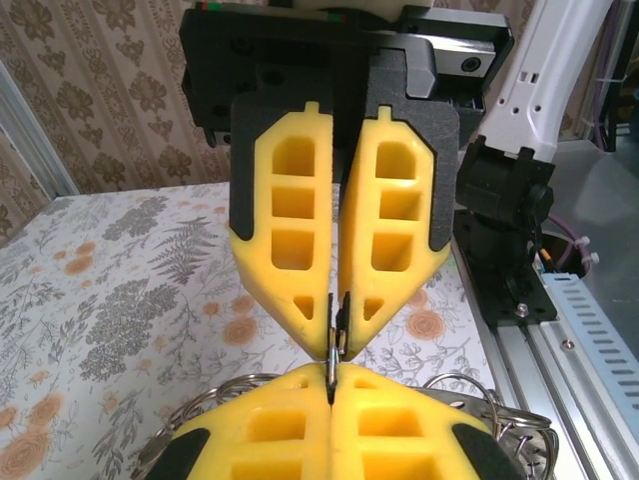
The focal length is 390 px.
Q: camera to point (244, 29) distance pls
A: about 4.1 in
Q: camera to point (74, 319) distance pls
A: about 18.9 in
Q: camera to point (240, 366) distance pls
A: about 15.7 in
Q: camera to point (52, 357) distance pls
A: about 17.2 in
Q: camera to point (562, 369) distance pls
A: about 13.8 in
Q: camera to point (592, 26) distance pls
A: about 12.6 in
